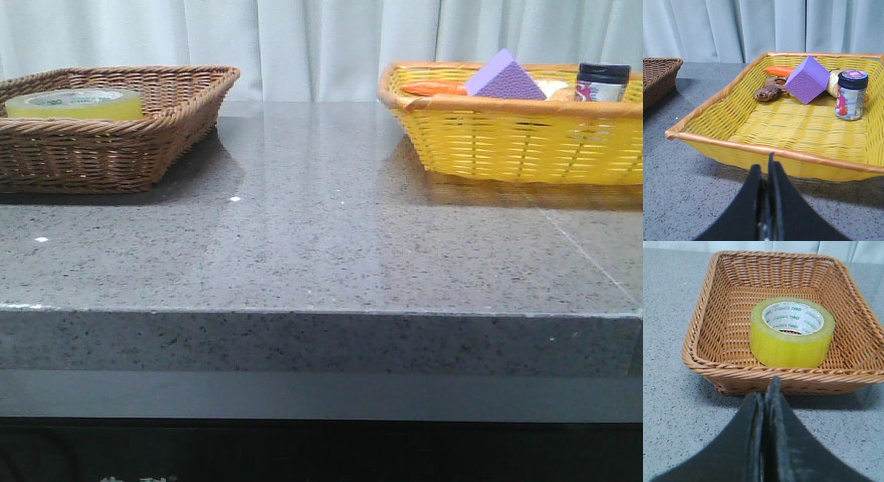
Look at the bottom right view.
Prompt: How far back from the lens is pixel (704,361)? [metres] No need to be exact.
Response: 0.28 m

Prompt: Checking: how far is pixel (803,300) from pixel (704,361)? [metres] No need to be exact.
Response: 0.19 m

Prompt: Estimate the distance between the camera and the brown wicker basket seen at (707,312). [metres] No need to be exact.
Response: 0.38 m

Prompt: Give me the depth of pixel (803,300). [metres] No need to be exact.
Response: 0.40 m

